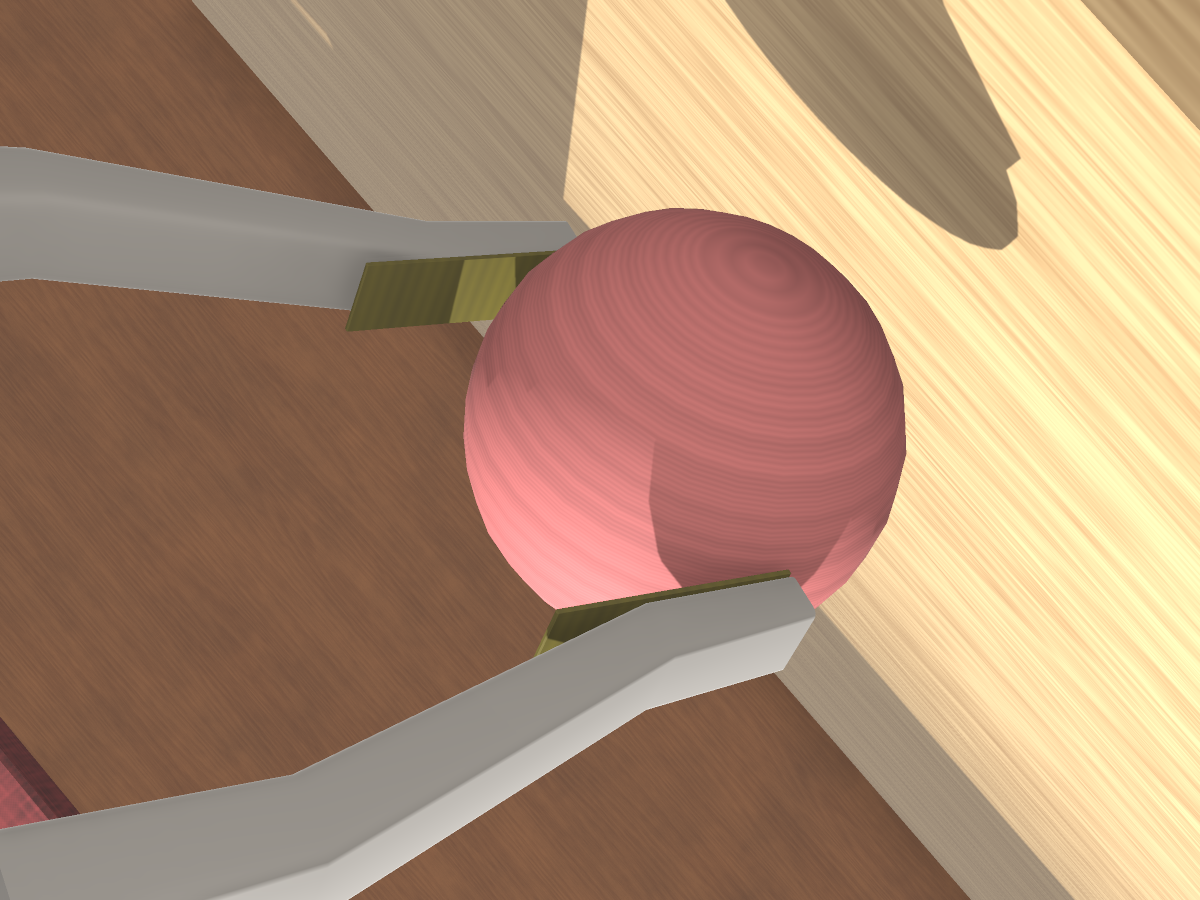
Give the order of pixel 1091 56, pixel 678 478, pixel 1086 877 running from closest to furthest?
pixel 1091 56 → pixel 678 478 → pixel 1086 877

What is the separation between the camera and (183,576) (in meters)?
1.472

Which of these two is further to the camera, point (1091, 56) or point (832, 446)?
point (832, 446)

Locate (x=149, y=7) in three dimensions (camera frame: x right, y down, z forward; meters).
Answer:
(-0.340, -0.334, 1.515)

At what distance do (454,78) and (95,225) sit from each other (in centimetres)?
38.9

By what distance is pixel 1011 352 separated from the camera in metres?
0.346

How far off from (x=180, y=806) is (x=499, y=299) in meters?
0.119

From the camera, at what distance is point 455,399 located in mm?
1485

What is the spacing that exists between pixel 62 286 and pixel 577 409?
1.286 meters

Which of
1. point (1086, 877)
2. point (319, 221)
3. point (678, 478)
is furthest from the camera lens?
point (1086, 877)

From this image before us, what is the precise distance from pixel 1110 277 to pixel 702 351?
5.8 cm

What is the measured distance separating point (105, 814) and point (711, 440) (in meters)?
0.097

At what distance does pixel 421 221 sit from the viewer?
0.308 meters

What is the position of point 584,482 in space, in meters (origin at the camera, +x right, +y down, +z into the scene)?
(-0.002, 0.004, 0.276)

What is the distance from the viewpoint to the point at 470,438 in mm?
294

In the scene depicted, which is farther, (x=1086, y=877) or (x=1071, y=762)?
(x=1086, y=877)

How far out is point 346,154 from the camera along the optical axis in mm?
1320

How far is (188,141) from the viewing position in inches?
59.24

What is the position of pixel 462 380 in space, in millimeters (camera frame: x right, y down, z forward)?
(-102, -51, 1487)

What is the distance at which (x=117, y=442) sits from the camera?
1482mm

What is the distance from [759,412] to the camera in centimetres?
27.2

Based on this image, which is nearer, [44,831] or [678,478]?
[44,831]

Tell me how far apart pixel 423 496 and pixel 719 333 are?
121.4cm
